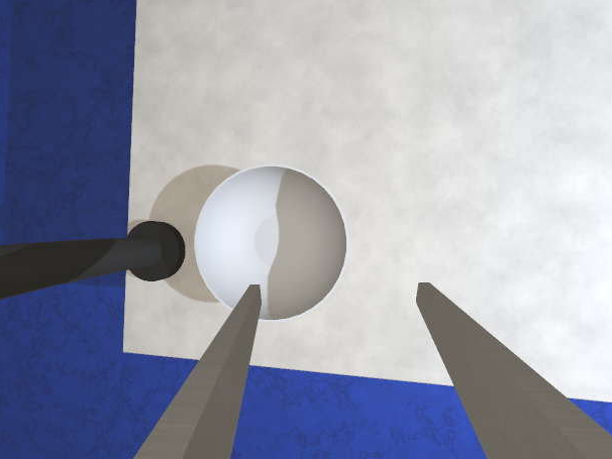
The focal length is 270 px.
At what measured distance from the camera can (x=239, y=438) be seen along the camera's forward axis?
3.751 feet

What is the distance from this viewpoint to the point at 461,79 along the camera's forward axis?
37.1 centimetres

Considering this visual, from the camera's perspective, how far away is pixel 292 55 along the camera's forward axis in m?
0.400

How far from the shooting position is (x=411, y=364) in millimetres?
370

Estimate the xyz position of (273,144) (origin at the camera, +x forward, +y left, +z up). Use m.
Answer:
(0.400, 0.048, 0.124)

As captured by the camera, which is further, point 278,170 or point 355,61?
point 355,61

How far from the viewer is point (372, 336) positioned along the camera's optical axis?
0.377 meters

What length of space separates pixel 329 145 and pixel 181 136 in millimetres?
228

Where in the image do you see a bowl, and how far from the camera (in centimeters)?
(272, 240), 39.3 centimeters

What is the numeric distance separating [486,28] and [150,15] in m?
0.490

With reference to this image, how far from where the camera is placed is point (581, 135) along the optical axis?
351 millimetres

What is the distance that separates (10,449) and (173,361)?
0.955 m

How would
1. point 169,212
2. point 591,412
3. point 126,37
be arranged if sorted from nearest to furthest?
point 169,212, point 591,412, point 126,37

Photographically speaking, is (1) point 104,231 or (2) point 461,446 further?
(1) point 104,231

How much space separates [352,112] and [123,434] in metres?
1.625

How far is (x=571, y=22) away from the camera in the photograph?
1.167ft

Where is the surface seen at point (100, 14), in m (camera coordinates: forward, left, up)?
(1.265, 0.948, 0.992)

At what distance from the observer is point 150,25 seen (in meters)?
0.428
